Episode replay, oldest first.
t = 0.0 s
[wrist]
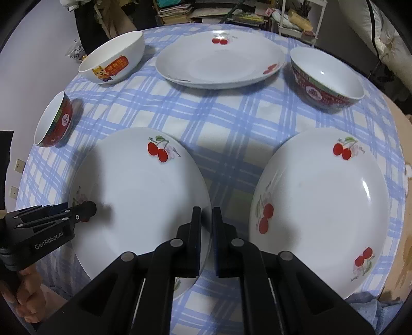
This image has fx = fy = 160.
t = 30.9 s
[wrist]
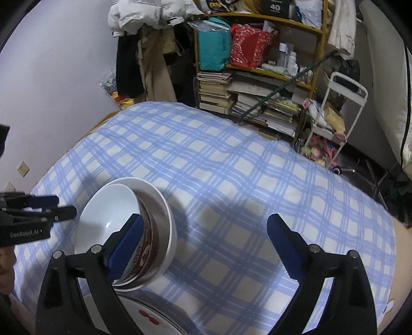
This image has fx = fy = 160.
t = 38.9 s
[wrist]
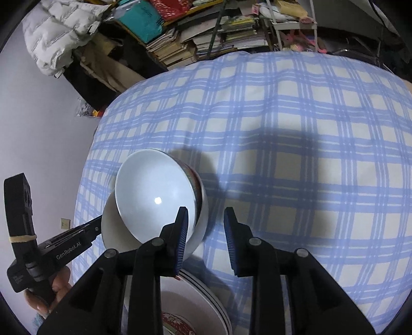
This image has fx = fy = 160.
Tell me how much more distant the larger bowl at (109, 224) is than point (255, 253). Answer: 9.5 cm
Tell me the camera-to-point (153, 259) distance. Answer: 6.3 cm
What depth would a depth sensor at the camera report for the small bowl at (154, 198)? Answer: 18.5 cm
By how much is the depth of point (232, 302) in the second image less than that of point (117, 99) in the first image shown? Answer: 6.0 cm
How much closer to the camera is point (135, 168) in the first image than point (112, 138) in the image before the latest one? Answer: 17.1 cm
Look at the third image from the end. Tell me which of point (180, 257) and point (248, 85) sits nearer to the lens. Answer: Point (180, 257)
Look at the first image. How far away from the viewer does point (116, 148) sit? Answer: 16.2 cm
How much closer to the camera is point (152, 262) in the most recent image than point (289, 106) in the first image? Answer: 10.6 cm
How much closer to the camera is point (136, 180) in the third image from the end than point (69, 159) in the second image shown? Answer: 14.9 cm
